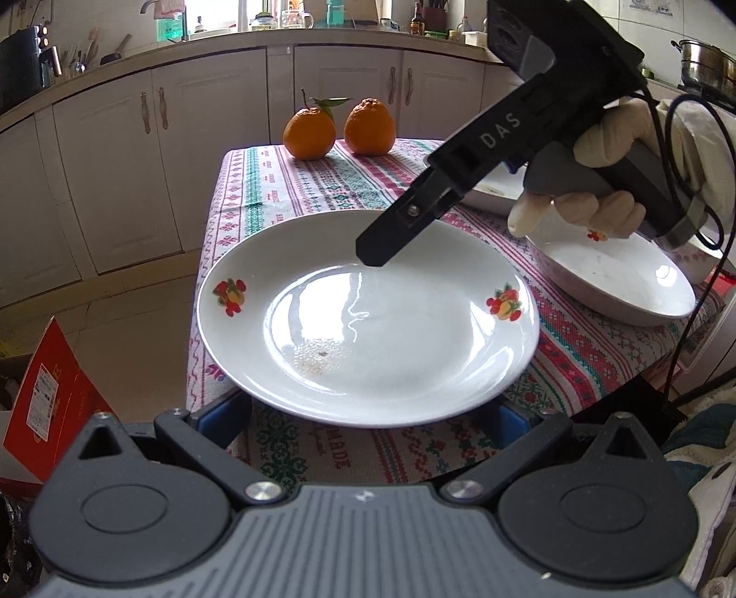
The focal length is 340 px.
**Question:** Where along the depth axis is the plate near (368, 317), counting from the camera?
**Answer:** 198 mm

**Question:** Where along the depth axis is point (640, 197), counting from the camera?
**Answer:** 141 mm

**Question:** Where along the depth axis is point (485, 71), counting from the camera?
**Answer:** 1069 mm

**Question:** Where along the depth axis is point (201, 190), counting from the camera?
**Answer:** 1023 mm

**Question:** Where along the depth axis is point (553, 109), counting from the camera?
**Answer:** 113 mm

